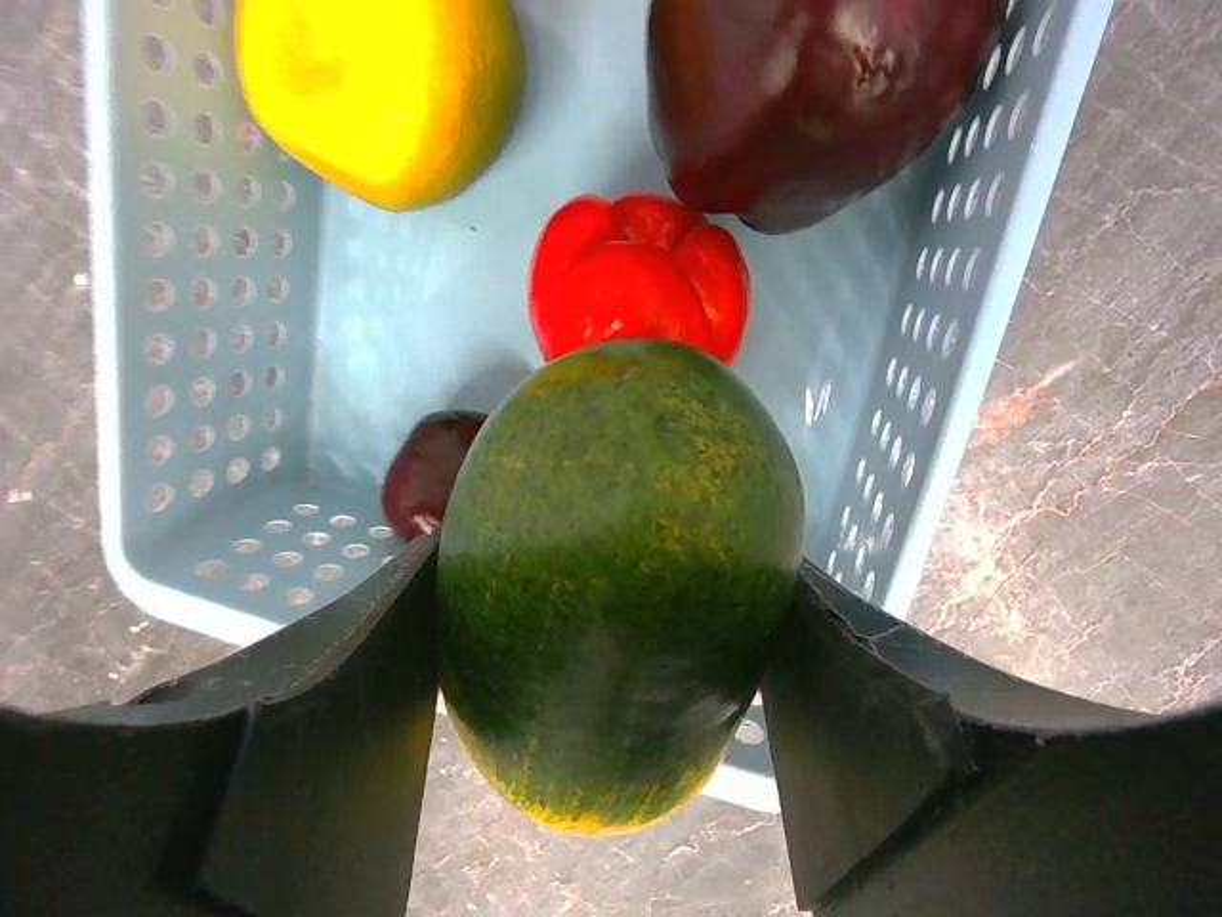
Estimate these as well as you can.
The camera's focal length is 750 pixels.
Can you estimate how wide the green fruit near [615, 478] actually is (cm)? about 5.4 cm
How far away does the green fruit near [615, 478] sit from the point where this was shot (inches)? about 3.9 in
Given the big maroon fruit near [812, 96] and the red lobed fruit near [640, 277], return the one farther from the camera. the red lobed fruit
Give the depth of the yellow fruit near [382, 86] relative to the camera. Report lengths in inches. about 7.2 in
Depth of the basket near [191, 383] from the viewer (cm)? about 22.3 cm
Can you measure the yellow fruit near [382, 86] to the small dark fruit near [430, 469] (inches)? about 4.1 in
